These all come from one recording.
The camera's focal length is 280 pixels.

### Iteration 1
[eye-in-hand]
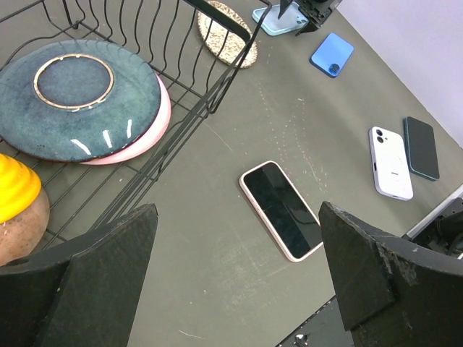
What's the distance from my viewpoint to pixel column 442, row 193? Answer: 56.0 cm
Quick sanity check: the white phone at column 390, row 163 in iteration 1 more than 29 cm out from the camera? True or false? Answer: true

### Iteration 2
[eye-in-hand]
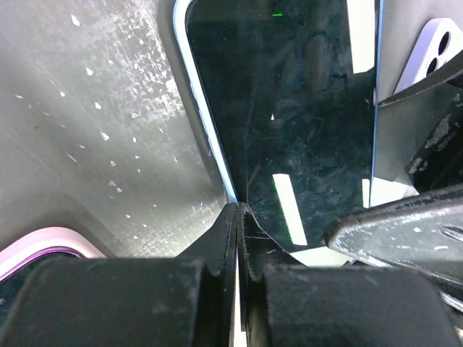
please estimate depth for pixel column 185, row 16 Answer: 10.5 cm
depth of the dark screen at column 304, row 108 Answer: 13.8 cm
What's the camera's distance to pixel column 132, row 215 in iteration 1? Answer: 12.2 cm
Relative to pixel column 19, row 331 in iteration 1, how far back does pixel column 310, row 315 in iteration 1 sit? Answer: 31.6 cm

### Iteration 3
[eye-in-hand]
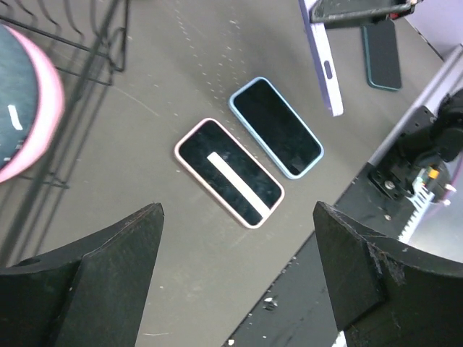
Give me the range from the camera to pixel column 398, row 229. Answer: 44.2 cm
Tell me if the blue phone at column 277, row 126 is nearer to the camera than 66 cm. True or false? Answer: true

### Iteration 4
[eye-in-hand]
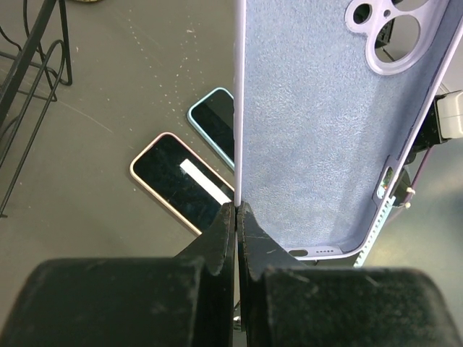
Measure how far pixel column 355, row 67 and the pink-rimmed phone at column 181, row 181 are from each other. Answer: 28.0 cm

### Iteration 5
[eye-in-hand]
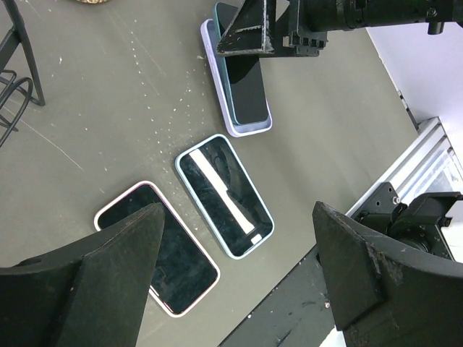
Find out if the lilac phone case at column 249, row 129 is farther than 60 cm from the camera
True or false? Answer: false
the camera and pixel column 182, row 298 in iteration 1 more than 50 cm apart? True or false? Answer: false
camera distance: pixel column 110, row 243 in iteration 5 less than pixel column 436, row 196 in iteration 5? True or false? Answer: true
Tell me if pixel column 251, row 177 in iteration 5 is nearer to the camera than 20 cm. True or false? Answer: false
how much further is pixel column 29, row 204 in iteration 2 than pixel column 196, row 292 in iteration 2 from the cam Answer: 6.7 cm
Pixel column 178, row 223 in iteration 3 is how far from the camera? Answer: 35.2 cm
